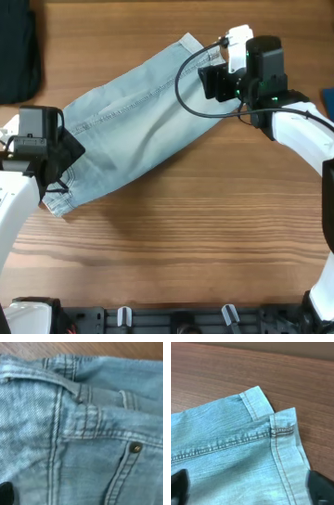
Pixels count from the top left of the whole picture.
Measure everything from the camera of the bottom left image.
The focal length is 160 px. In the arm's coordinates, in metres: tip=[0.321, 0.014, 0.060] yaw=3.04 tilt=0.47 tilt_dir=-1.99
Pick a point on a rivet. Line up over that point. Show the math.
Rivet: at (136, 447)
Spot straight below the gripper: (81, 465)
Error right in the image ≈ 0.056 m
Error up in the image ≈ 0.019 m
Image right, in the arm's axes = (cos(yaw), sin(yaw)) = (cos(3.04), sin(3.04)) = (-0.995, 0.101)
Image up, in the arm's axes = (-sin(yaw), cos(yaw)) = (-0.101, -0.995)
Move = error right × image right + error up × image up = 0.056 × (-0.995, 0.101) + 0.019 × (-0.101, -0.995) = (-0.058, -0.013) m
New position = tip + move = (0.321, 0.014) + (-0.058, -0.013) = (0.263, 0.001) m
Length of the move = √((-0.058)² + (-0.013)²) = 0.059 m
Lined up to begin with (within 0.02 m)? 0.059 ≥ 0.02, so no
